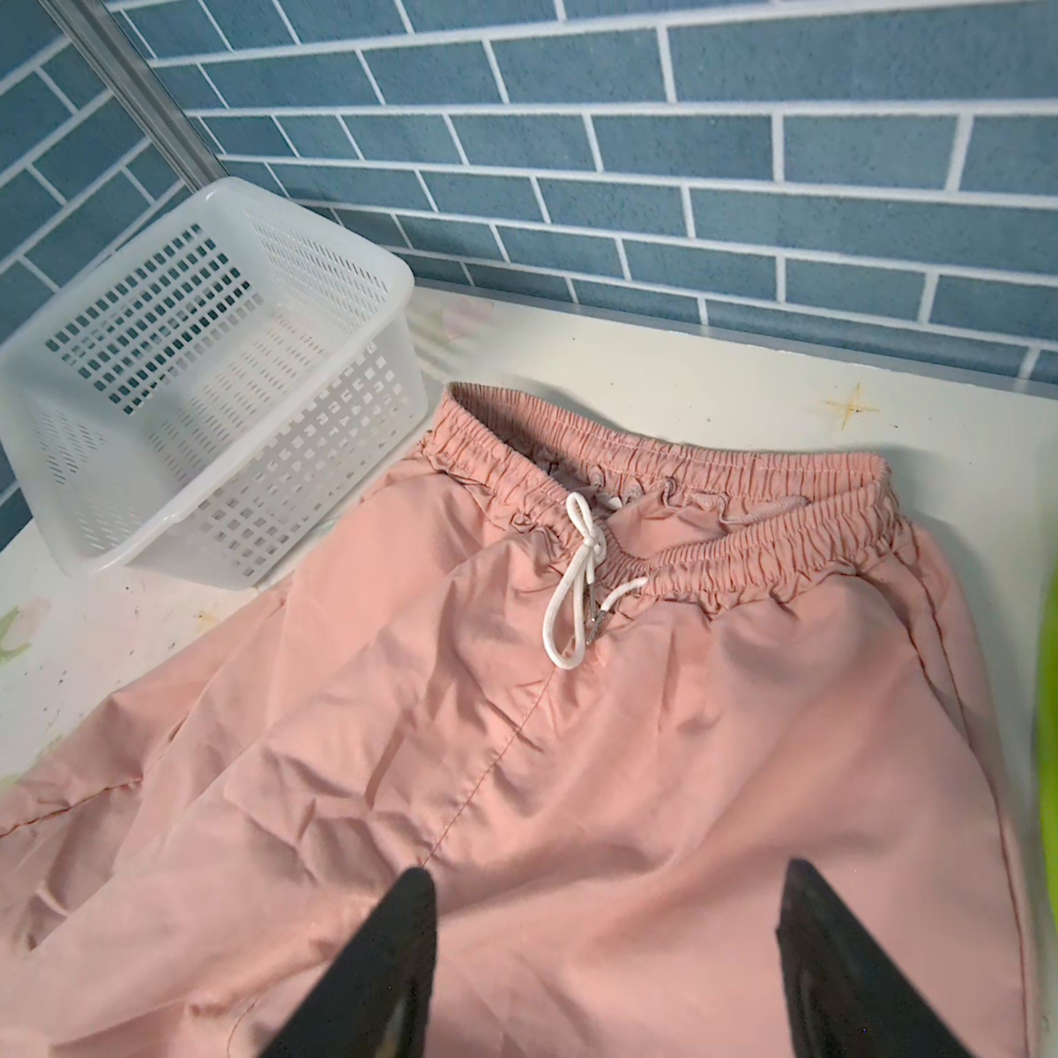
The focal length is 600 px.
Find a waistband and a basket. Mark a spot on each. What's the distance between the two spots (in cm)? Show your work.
Waistband: pixel (525, 450), depth ≈ 41.2 cm
Basket: pixel (208, 383), depth ≈ 59.7 cm
Offset in the image plane ≈ 35.2 cm
Depth offset = 59.7 - 41.2 = 18.5 cm
Distance = √(offset in the image plane² + depth offset²) = √(35.2² + 18.5²) = 39.8 cm
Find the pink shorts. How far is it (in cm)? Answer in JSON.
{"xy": [373, 733], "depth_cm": 31.3}
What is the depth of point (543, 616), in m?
0.349
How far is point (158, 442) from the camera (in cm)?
57.0
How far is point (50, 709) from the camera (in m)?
0.444
